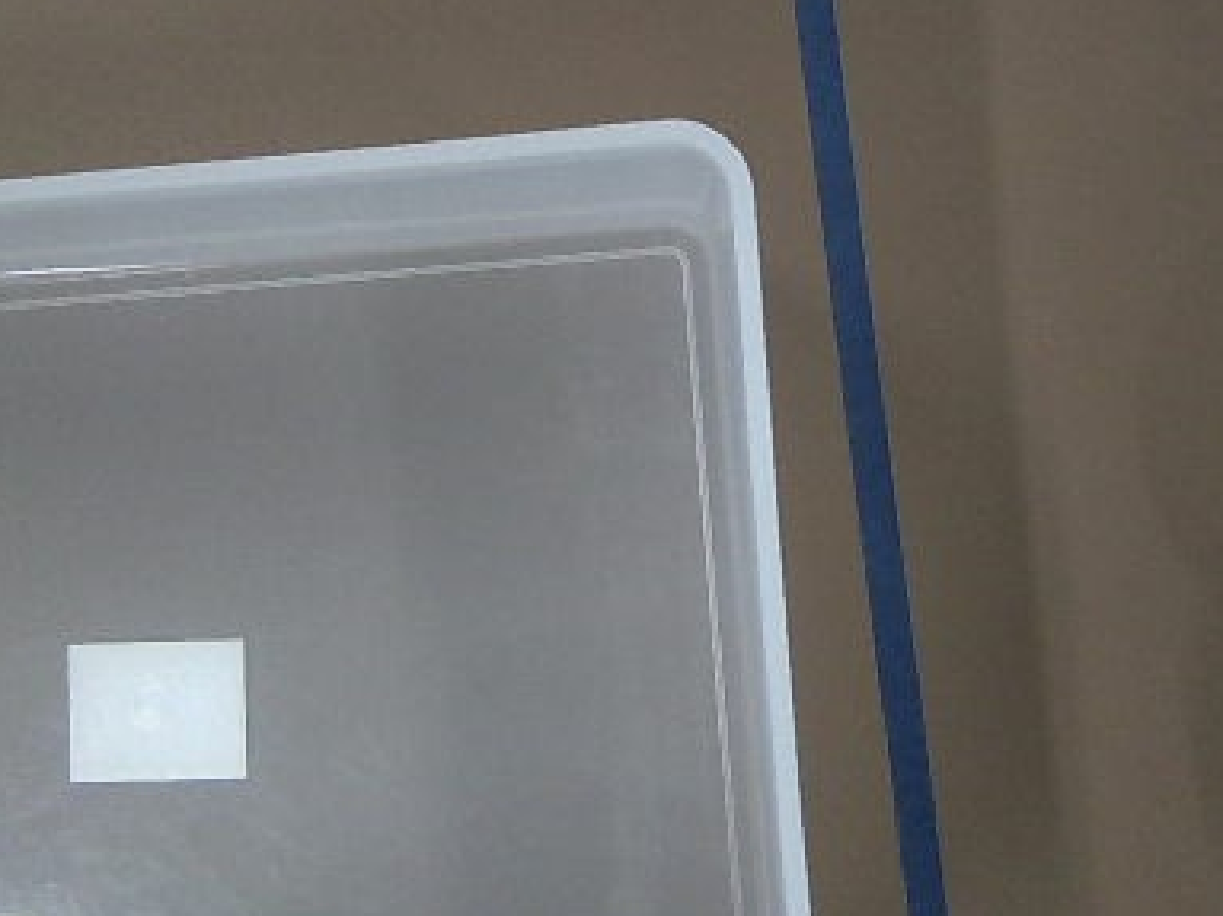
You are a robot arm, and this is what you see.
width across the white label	1.8 inches
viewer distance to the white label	14.7 inches
